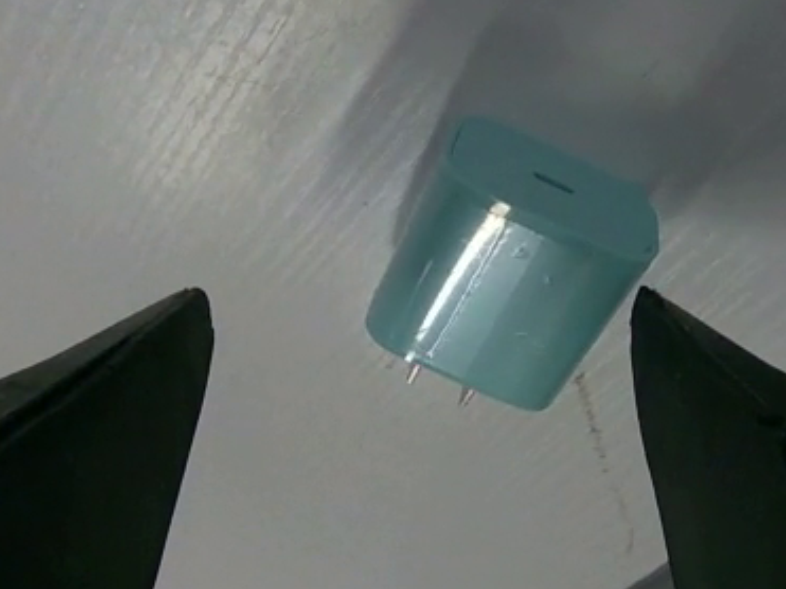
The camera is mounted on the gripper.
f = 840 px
[request] The teal plug less wide than 0.02 metres? Answer yes or no.
[reply] no
[request] Tell me the distance from the viewpoint to the teal plug. No need to be exact.
[reply] ~0.14 metres
